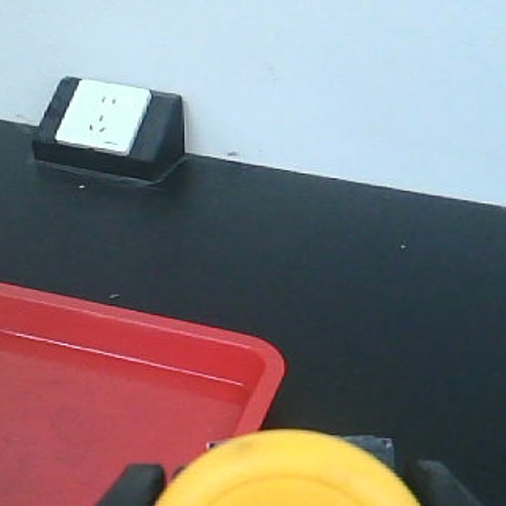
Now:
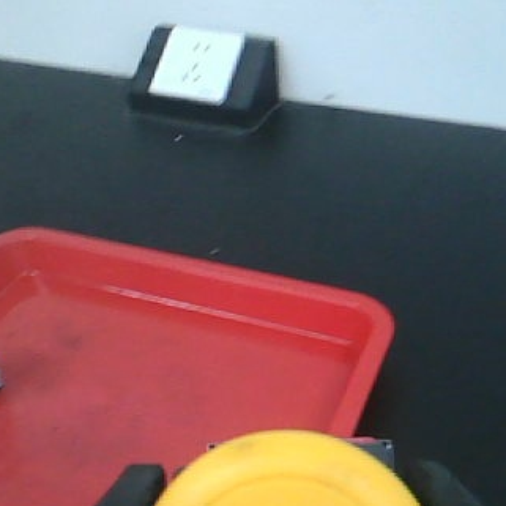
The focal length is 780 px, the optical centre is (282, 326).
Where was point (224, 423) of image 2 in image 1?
[115, 463]
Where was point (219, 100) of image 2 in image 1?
[125, 151]
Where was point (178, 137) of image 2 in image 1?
[82, 186]
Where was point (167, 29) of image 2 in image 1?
[75, 80]
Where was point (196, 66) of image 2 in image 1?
[102, 118]
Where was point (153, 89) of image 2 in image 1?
[58, 138]
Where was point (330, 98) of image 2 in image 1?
[234, 154]
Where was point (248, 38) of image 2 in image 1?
[154, 93]
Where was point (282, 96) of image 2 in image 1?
[188, 151]
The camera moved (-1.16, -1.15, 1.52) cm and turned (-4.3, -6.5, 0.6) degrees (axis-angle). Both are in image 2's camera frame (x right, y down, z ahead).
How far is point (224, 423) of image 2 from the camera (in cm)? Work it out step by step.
Same point in image 1: (115, 463)
Lens distortion: small
With the camera's turn undone = (115, 463) rotated by (4.3, 6.5, -0.6) degrees = (208, 403)
Parallax in y = 403 - 423 = -20 px
Pixels from centre = 403 - 326 = 77 px
Depth = (focal length * move down - pixels from centre * move ahead) / parallax = (780 * (-1.15) - 77 * 1.52) / (-20) = (-897 - 117.04) / (-20) = -1014.04 / (-20) = 50.7 cm
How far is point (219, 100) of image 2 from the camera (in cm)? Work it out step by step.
Same point in image 1: (125, 151)
Lens distortion: small
With the camera's turn undone = (125, 151) rotated by (4.3, 6.5, -0.6) degrees = (211, 93)
Parallax in x = 211 - 219 = -8 px, too small to triangulate
Depth by eye: about 82.0 cm
